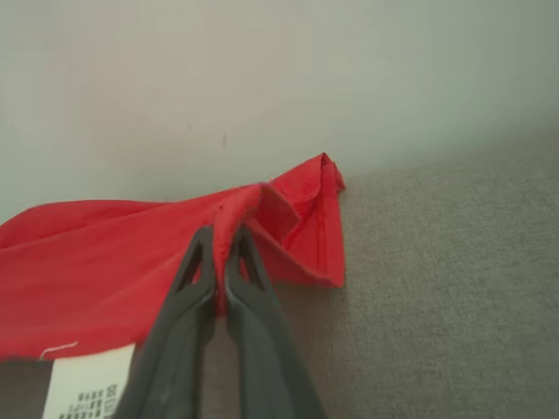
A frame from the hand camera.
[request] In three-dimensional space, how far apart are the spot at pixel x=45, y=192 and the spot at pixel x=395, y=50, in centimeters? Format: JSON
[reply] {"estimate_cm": 46.1}
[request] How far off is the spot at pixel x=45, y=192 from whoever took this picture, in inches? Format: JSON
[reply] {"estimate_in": 18.2}
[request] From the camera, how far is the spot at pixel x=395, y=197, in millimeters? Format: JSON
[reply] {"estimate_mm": 256}
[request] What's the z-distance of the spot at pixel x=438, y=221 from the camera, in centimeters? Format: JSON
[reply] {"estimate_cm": 23.1}
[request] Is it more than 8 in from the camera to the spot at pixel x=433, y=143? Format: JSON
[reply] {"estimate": true}
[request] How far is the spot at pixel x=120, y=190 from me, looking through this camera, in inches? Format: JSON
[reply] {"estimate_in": 18.3}
